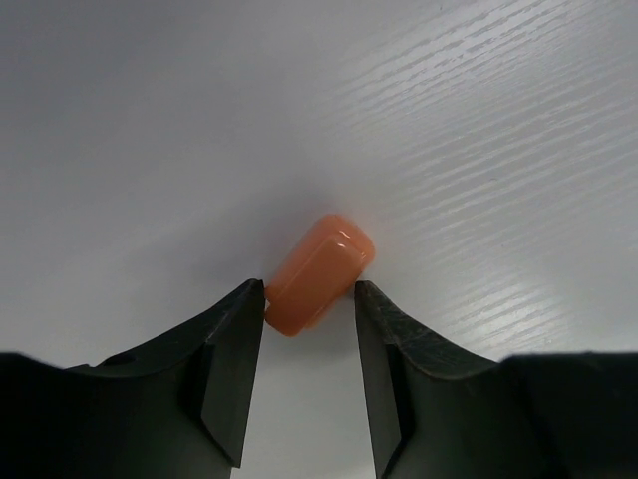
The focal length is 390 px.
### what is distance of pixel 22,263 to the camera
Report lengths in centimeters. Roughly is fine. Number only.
14

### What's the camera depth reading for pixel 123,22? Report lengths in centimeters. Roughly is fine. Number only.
12

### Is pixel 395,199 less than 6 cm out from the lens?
No

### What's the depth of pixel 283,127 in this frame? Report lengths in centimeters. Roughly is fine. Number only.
13

